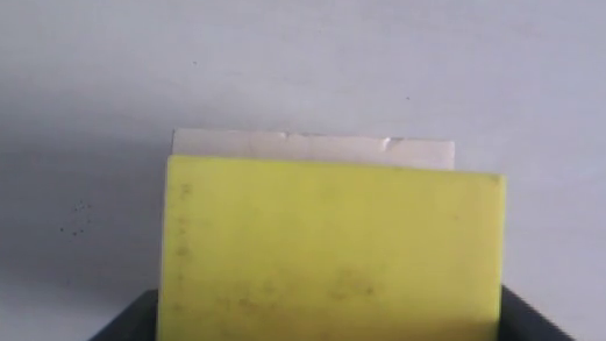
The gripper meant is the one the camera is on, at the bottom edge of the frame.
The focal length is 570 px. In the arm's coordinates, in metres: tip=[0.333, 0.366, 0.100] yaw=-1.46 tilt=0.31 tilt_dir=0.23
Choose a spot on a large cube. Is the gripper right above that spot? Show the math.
Large cube: pixel (311, 149)
Where the gripper would land: (322, 330)
Gap right in the picture: about -0.004 m
Gap up in the picture: about 0.038 m
Picture right, in the arm's axes = (cos(yaw), sin(yaw)) = (cos(-1.46), sin(-1.46)) = (0.111, -0.994)
Picture up, in the arm's axes = (-sin(yaw), cos(yaw)) = (0.994, 0.111)
Move = gap right * picture right + gap up * picture up = -0.004 * (0.111, -0.994) + 0.038 * (0.994, 0.111) = (0.037, 0.008) m
Target = tip + move = (0.333, 0.366) + (0.037, 0.008) = (0.370, 0.374) m
Distance to move = sqrt(0.037^2 + 0.008^2) = 0.038 m
Lined up (within 0.02 m)? 0.038 >= 0.02, so no
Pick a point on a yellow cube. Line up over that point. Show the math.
Yellow cube: pixel (328, 310)
Where the gripper would land: (322, 330)
Gap right in the picture: about 0.001 m
Gap up in the picture: about 0.010 m
Picture right, in the arm's axes = (cos(yaw), sin(yaw)) = (cos(-1.46), sin(-1.46)) = (0.111, -0.994)
Picture up, in the arm's axes = (-sin(yaw), cos(yaw)) = (0.994, 0.111)
Move = gap right * picture right + gap up * picture up = 0.001 * (0.111, -0.994) + 0.010 * (0.994, 0.111) = (0.010, 0.000) m
Target = tip + move = (0.333, 0.366) + (0.010, 0.000) = (0.343, 0.366) m
Distance to move = sqrt(0.010^2 + 0.000^2) = 0.010 m
Lined up before the move (within 0.02 m)? 0.010 < 0.02, so yes
